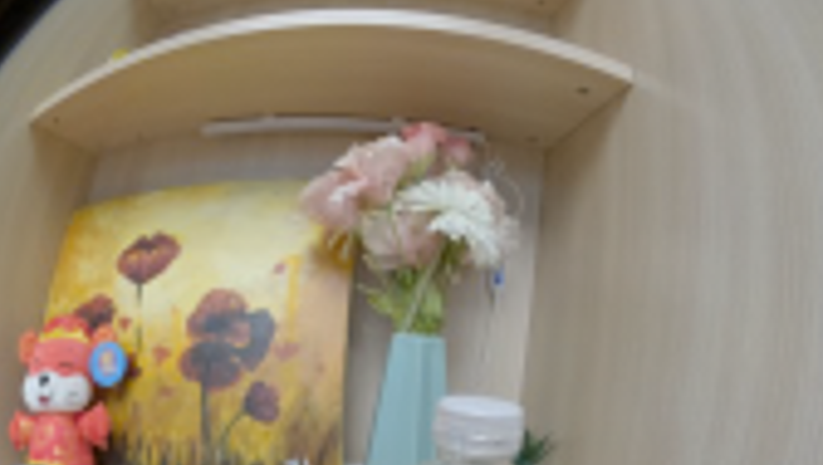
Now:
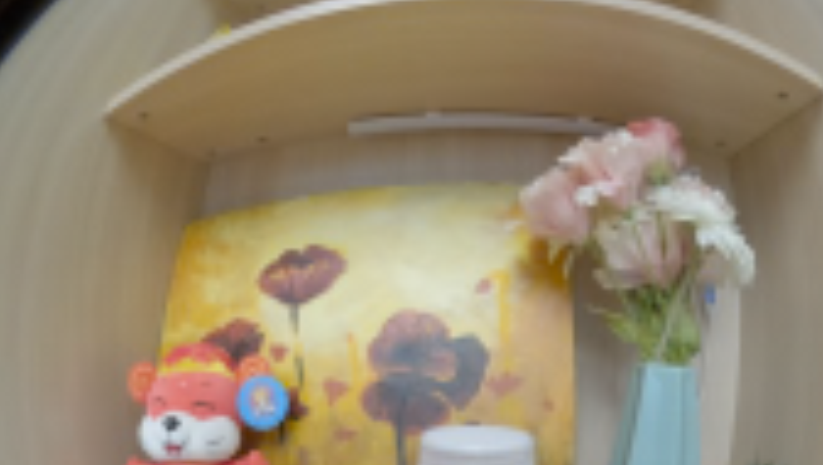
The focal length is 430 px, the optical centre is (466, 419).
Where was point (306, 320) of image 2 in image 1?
[147, 296]
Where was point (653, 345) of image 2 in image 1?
[403, 317]
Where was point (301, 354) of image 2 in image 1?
[141, 324]
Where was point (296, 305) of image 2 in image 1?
[141, 284]
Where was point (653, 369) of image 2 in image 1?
[401, 338]
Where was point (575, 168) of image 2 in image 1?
[345, 170]
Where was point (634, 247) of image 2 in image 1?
[390, 234]
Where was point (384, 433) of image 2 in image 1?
[193, 390]
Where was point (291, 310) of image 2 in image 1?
[137, 288]
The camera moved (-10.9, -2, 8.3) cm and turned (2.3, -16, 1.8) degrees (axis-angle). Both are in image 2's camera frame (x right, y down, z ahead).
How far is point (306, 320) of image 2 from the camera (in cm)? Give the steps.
Match in image 1: (147, 296)
Lens distortion: too large to triangulate
Estimated depth ≈ 42.7 cm
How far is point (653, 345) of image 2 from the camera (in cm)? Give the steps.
Match in image 1: (403, 317)
Lens distortion: too large to triangulate
Estimated depth ≈ 34.2 cm
